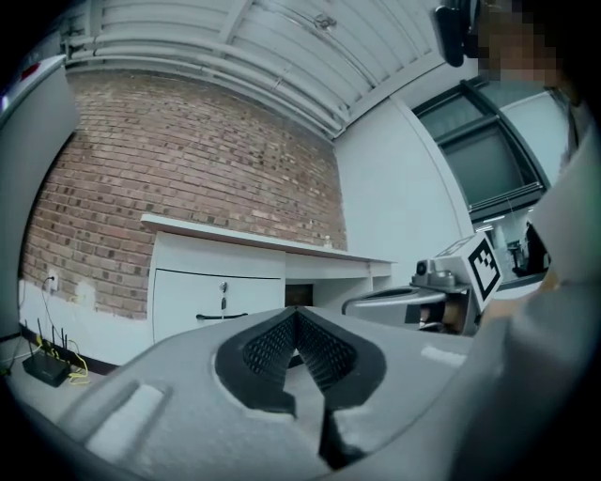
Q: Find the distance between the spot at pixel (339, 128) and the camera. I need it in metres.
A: I'd say 1.582 metres.
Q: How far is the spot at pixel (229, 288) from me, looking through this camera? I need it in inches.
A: 11.7 inches, roughly.
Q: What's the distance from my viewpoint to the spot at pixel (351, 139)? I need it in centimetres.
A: Estimated at 166.2 centimetres.
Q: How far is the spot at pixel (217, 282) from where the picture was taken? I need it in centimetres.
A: The camera is 28.5 centimetres from the spot at pixel (217, 282).
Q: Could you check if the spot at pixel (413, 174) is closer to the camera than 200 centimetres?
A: yes
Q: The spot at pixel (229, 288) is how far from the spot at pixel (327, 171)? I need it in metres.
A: Close to 1.699 metres.
